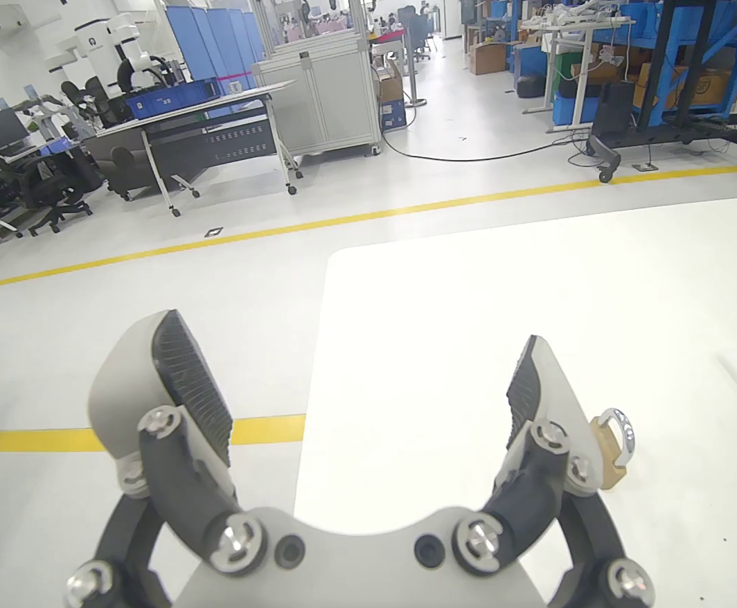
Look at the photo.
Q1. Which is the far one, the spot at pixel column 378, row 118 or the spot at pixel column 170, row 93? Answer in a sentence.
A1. Between the spot at pixel column 170, row 93 and the spot at pixel column 378, row 118, the one that lies farther from the camera is the spot at pixel column 378, row 118.

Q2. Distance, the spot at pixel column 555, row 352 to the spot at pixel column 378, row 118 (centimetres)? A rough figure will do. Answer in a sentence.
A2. Measured in 3D, the distance from the spot at pixel column 555, row 352 to the spot at pixel column 378, row 118 is 337 cm.

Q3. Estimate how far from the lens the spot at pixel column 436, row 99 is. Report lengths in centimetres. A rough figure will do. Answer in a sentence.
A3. In this image, the depth of the spot at pixel column 436, row 99 is roughly 431 cm.

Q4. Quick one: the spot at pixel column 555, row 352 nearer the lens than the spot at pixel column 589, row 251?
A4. yes

